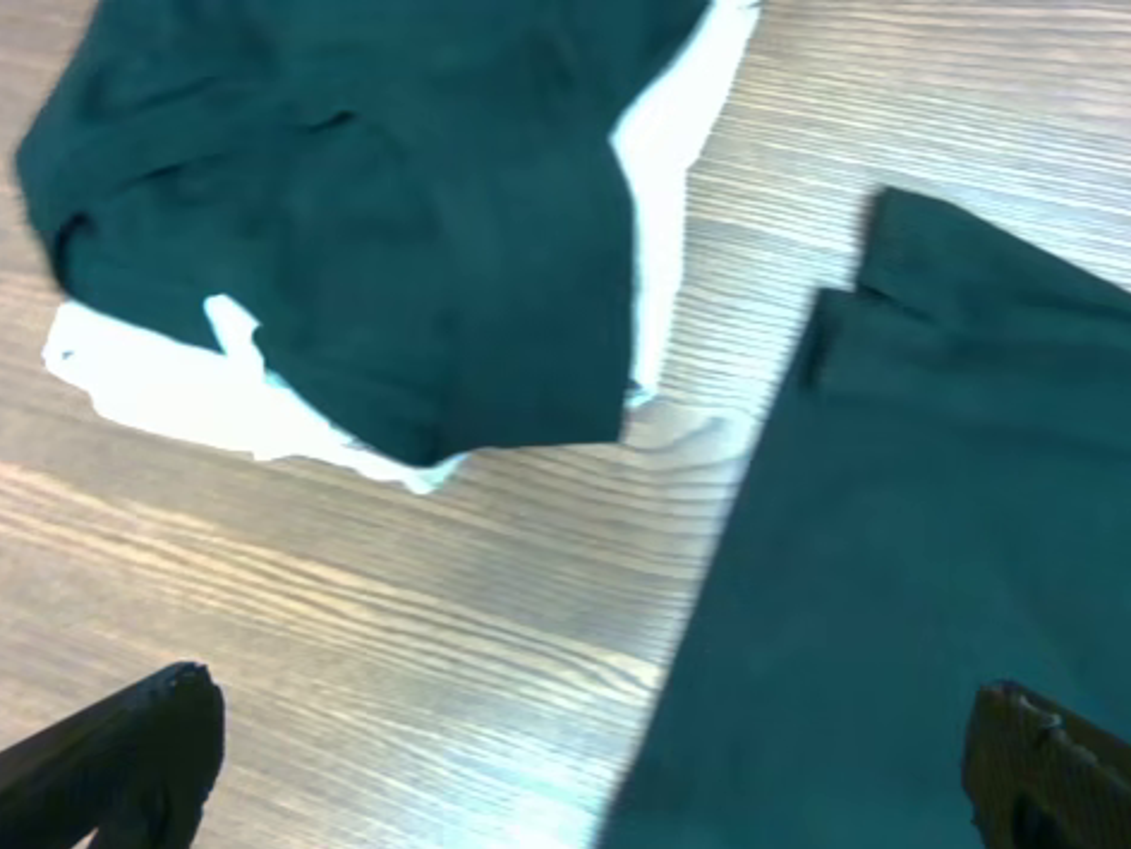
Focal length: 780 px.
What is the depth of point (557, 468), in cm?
38.0
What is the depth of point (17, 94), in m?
0.419
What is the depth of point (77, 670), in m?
0.410
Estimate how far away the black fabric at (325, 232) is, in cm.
29.5
